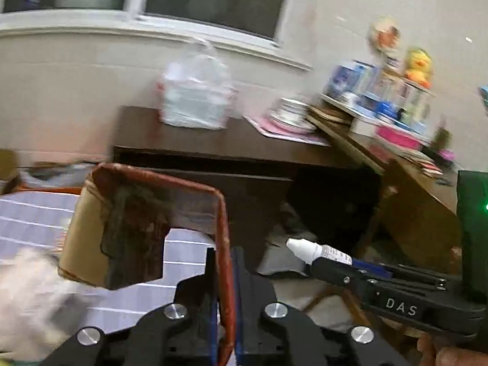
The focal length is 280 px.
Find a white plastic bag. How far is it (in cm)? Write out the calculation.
Position in the image: (195, 87)
Endpoints: (161, 80), (232, 85)
Apparent size = sqrt((232 - 161)^2 + (85 - 80)^2) = 71 px
True size: about 24.2 cm
Depth = focal length * true size / apparent size = 280 * 24.2 / 71 = 95.4 cm
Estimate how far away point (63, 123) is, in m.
1.02
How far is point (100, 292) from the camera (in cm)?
26.7
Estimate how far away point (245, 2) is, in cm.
103.6
